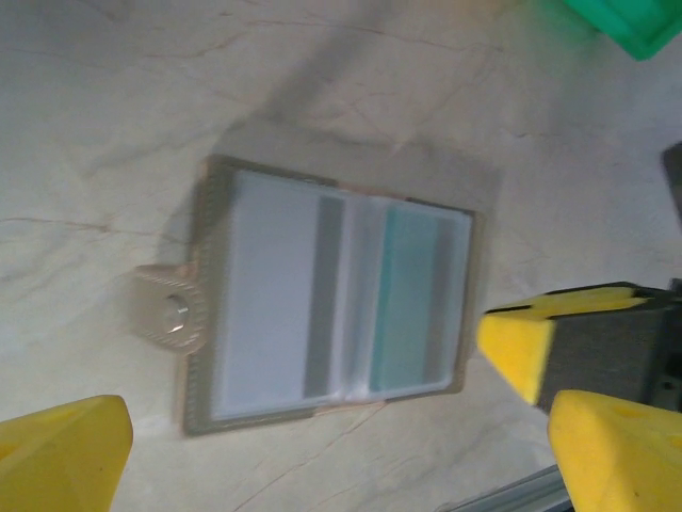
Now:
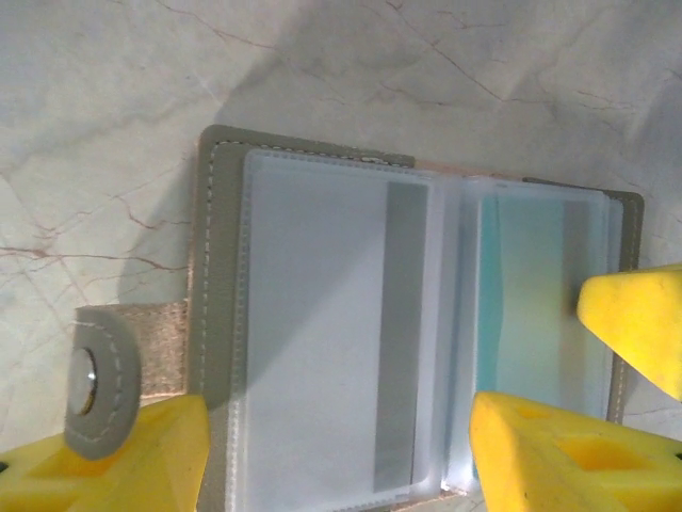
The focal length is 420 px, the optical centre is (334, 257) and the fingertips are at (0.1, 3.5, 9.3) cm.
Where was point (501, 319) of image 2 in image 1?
[390, 288]
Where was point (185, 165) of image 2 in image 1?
[194, 177]
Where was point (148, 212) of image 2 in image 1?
[170, 206]
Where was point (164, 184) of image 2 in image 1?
[180, 188]
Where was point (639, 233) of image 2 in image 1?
[482, 234]
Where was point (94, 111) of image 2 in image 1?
[140, 140]
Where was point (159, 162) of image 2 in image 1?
[178, 174]
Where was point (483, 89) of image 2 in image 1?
[383, 134]
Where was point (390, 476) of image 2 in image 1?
[314, 388]
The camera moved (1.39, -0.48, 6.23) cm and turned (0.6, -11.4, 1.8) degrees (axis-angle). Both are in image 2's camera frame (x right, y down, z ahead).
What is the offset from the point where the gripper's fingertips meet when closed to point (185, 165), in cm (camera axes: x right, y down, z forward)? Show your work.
Match in image 1: (194, 177)
Lens distortion: small
With the camera's turn undone = (194, 177) rotated by (-0.6, 11.4, -1.8) degrees = (280, 188)
Parallax in x = 280 - 185 = 95 px
Pixels from centre = 280 - 334 = -54 px
Depth = (focal length · move right - pixels from centre · move ahead) / parallax = (420 · 1.39 - (-54) · 6.23) / 95 = (583.8 - (-336.42)) / 95 = 920.22 / 95 = 9.7 cm
Right of the camera = (x - centre x) · depth / focal length = (185 - 334) · 9.7 / 420 = -3.4 cm
Down from the camera = (y - centre y) · depth / focal length = (165 - 257) · 9.7 / 420 = -2.1 cm
From the fingertips = (right, down, depth) - fingertips = (-3.4, -2.1, 9.7) - (0.1, 3.5, 9.3) = (-3.5, -5.6, 0.4) cm
Between the fingers? no
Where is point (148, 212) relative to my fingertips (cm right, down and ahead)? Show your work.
Match in image 1: (170, 206)
Lens distortion: small
With the camera's turn undone = (170, 206) rotated by (-0.6, 11.4, -1.8) degrees = (259, 217)
Parallax in x = 259 - 148 = 111 px
Pixels from centre = 259 - 334 = -75 px
Depth = (focal length · move right - pixels from centre · move ahead) / parallax = (420 · 1.39 - (-75) · 6.23) / 111 = (583.8 - (-467.25)) / 111 = 1051.05 / 111 = 9.5 cm
Right of the camera = (x - centre x) · depth / focal length = (148 - 334) · 9.5 / 420 = -4.2 cm
Down from the camera = (y - centre y) · depth / focal length = (212 - 257) · 9.5 / 420 = -1.0 cm
From the fingertips = (right, down, depth) - fingertips = (-4.2, -1.0, 9.5) - (0.1, 3.5, 9.3) = (-4.3, -4.5, 0.2) cm
Between the fingers? no
